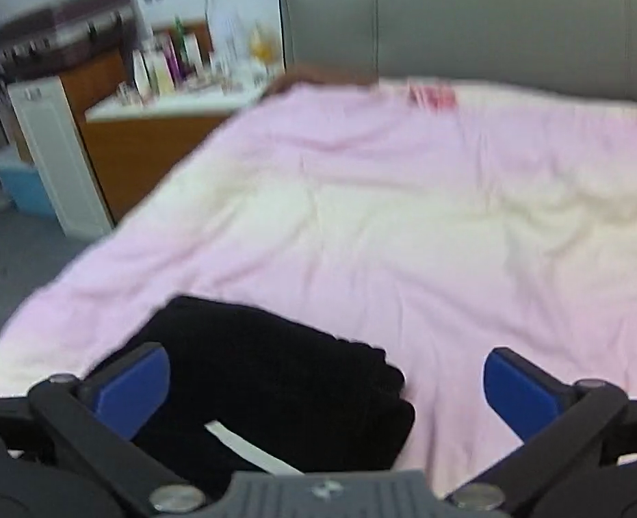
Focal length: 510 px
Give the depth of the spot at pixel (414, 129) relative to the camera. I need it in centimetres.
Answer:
The depth of the spot at pixel (414, 129) is 90.8 cm.
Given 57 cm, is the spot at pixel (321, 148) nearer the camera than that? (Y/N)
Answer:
N
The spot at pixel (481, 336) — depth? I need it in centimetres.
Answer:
Looking through the camera, the spot at pixel (481, 336) is about 53.4 cm away.
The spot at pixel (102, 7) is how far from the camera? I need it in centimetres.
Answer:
From where the picture was taken, the spot at pixel (102, 7) is about 155.7 cm away.
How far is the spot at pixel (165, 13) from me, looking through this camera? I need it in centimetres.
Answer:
In this image, the depth of the spot at pixel (165, 13) is roughly 163.7 cm.
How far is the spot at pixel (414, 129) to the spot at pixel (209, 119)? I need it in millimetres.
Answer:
distance from the spot at pixel (414, 129) to the spot at pixel (209, 119) is roughly 621 mm
